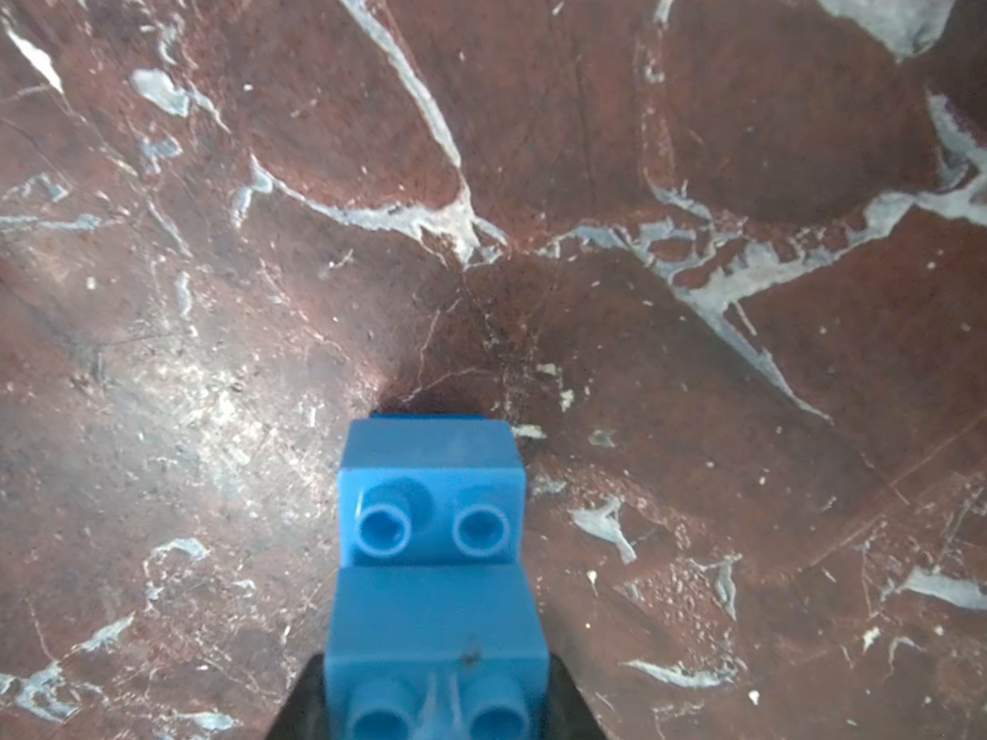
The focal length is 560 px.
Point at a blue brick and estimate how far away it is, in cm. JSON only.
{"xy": [429, 473], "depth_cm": 9.4}
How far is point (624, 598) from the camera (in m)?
0.17
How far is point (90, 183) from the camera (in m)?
0.13
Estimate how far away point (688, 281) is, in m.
0.14
